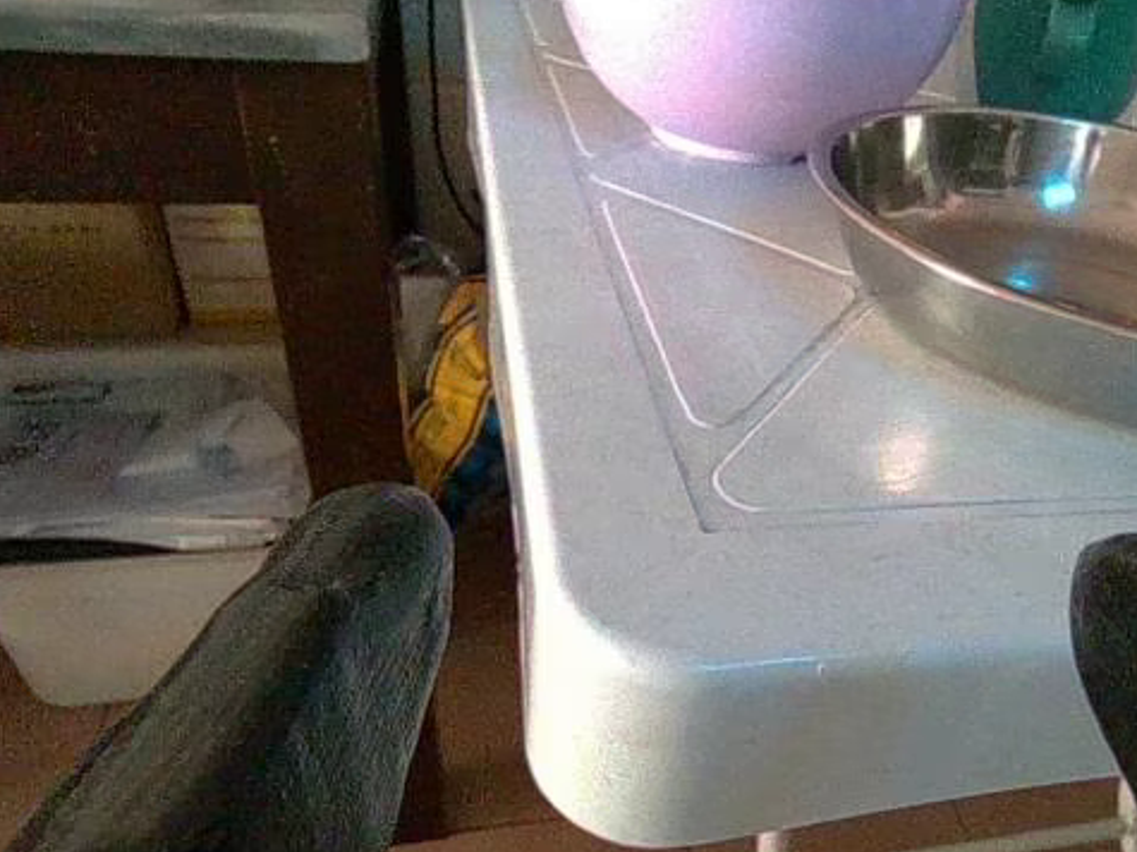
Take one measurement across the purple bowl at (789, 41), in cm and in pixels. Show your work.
True span ≈ 12.4 cm
Opposite edges: (578, 41), (949, 41)
Span in the image = 949 - 578 = 371 px
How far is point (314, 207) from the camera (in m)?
0.52
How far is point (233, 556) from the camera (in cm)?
88.9
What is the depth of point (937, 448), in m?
0.19
